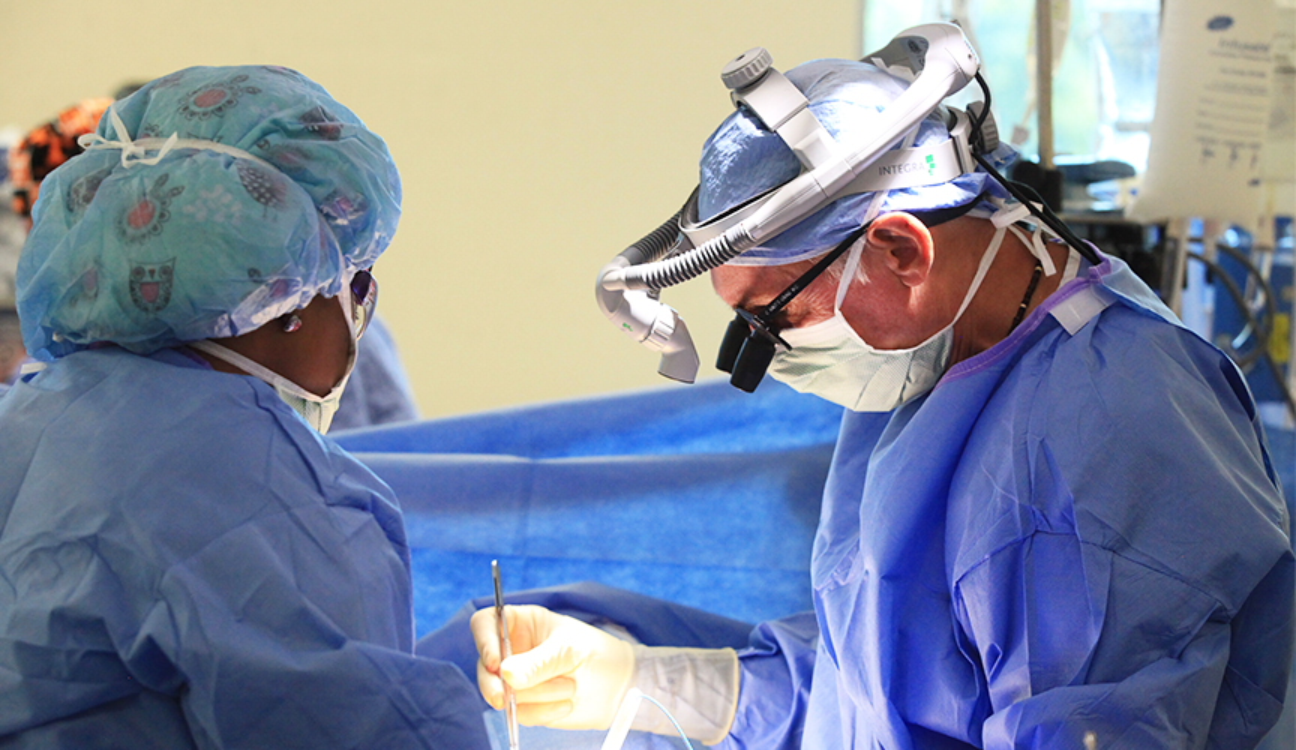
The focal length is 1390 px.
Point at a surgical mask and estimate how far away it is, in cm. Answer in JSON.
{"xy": [860, 362], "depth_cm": 109.4}
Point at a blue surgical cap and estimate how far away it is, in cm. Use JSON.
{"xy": [203, 213], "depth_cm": 89.1}
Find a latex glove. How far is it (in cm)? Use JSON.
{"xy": [600, 675], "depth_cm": 125.1}
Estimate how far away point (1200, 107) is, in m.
1.658
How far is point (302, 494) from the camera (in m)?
0.889
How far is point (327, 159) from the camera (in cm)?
93.8
